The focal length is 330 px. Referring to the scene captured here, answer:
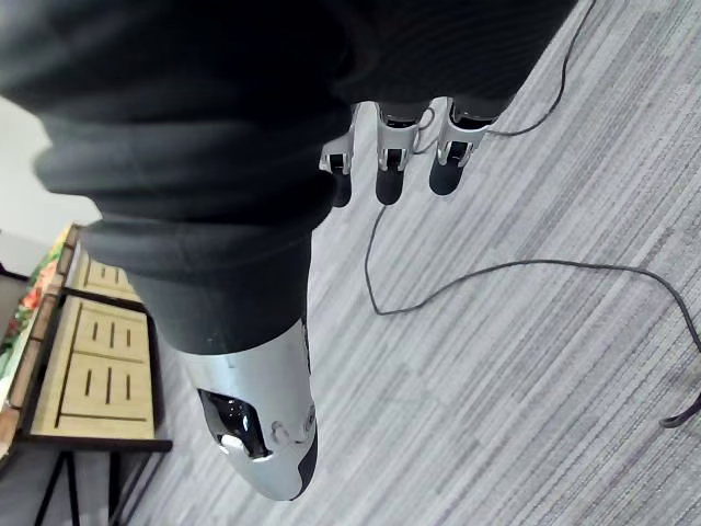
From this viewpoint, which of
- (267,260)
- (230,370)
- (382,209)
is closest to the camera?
(267,260)

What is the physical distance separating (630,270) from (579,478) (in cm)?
34.7

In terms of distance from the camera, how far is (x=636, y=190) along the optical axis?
0.58 meters

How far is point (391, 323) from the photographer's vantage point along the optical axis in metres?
0.87

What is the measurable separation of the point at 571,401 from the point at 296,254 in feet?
2.15

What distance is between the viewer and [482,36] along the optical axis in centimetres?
5.3

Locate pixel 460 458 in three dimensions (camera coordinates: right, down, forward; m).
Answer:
(0.228, 0.352, 0.631)

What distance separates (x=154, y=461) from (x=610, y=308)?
6.359 ft

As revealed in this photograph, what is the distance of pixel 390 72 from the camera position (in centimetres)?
5.6

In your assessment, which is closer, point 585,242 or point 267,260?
point 267,260

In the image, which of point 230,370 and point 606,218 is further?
point 606,218

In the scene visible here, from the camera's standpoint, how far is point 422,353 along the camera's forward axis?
0.77 m

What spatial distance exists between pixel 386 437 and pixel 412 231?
54.3 cm

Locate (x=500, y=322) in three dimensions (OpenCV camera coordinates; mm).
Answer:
(323, 97, 672)

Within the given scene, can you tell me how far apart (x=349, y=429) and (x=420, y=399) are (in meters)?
0.22

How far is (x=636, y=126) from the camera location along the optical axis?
2.026 feet

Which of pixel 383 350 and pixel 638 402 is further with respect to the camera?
pixel 383 350

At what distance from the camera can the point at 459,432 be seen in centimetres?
65.0

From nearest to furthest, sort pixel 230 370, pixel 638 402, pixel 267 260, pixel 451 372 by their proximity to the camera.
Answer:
pixel 267 260, pixel 230 370, pixel 638 402, pixel 451 372

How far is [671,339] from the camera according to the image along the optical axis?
482mm

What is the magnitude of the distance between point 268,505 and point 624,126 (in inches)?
49.73

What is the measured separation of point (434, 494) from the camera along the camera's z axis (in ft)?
2.10

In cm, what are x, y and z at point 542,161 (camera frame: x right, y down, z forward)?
(44.7, -25.1, 73.3)
